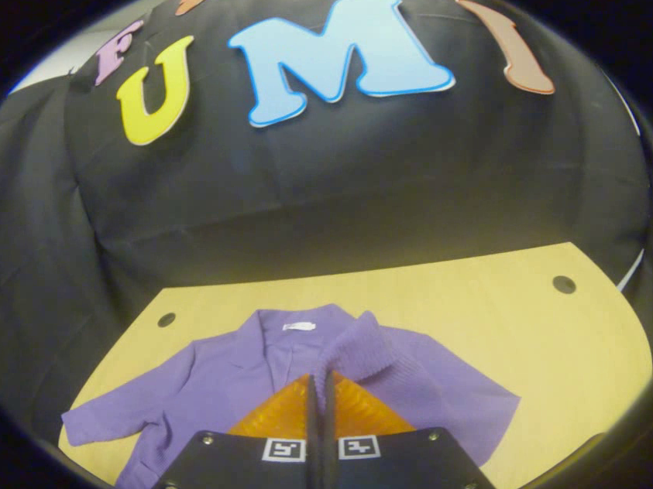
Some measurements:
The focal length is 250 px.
Not the pixel distance, the real one: how far is the spot at column 495, row 417 from the spot at column 455, row 421 (cm)? Number only.
4.3
Would the light wooden table located at column 480, row 317 be farther from the viewpoint than the spot at column 455, row 421?
yes
I want to know how far the spot at column 255, row 258 is from the camera. I need it in cm. Number only.
54.0
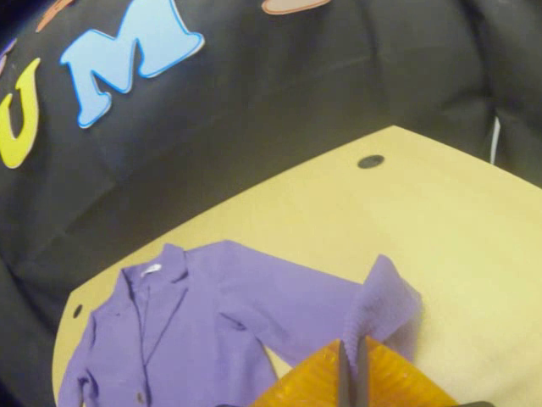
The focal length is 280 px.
Not the pixel distance, the real one: how far is the black cloth wall located at column 485, row 39 from the spot at column 171, row 168 (cm)? Number only.
77.8
Would the black cloth wall located at column 485, row 39 be farther from the viewpoint than the light wooden table located at column 527, row 268?
yes
I want to know how far the spot at column 171, row 168 is from the camera. I need it in cm. Number only.
59.5
